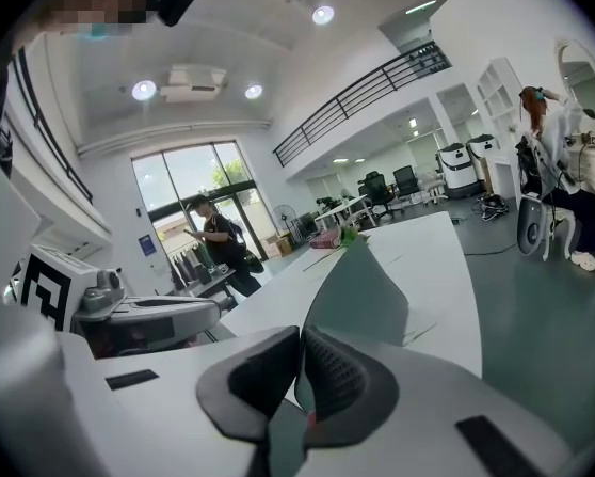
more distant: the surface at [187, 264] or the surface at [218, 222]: The surface at [187, 264].
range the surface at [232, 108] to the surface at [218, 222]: 5.34 meters.
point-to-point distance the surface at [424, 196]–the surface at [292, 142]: 4.41 meters.
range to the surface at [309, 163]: 5.09 meters.
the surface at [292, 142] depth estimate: 5.12 meters.
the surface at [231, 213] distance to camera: 4.72 meters.
